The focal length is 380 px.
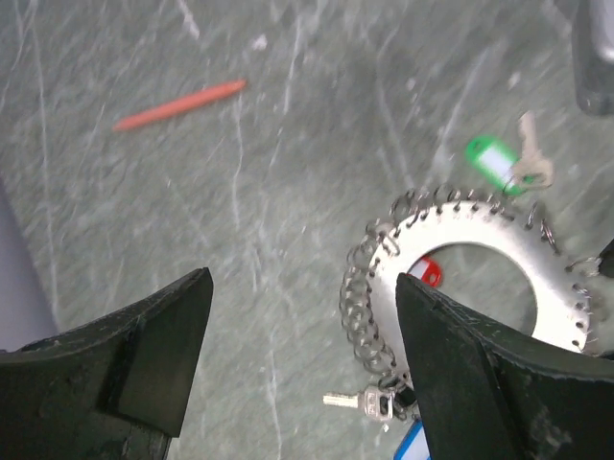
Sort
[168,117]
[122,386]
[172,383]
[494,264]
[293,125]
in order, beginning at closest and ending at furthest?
[122,386]
[172,383]
[494,264]
[293,125]
[168,117]

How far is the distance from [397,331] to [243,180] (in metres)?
0.17

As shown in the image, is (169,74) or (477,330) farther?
(169,74)

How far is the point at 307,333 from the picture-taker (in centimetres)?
29.7

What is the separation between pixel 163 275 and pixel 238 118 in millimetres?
157

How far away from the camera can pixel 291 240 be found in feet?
1.00

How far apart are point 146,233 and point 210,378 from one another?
0.474ft

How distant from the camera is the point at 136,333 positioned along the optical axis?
0.299ft

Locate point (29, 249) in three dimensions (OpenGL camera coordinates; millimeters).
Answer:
(-296, -18, -397)

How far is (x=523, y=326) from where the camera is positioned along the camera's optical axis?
0.822ft

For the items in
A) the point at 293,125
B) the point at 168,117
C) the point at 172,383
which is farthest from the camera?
the point at 168,117

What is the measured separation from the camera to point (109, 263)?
14.26 inches

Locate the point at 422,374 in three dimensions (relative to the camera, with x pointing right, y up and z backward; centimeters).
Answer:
(3.6, -4.4, -11.5)

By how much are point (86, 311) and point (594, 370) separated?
1.337 ft

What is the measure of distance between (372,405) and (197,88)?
0.31 metres

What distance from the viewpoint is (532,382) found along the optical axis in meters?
0.06

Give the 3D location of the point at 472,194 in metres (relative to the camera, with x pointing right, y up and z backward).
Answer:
(0.118, 0.027, -0.265)

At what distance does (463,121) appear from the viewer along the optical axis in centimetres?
26.9

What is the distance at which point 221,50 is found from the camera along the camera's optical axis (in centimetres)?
33.6

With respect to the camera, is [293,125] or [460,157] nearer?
[460,157]

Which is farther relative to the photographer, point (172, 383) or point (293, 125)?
point (293, 125)

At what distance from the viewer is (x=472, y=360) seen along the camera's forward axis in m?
0.08

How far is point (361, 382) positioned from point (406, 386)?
33 millimetres
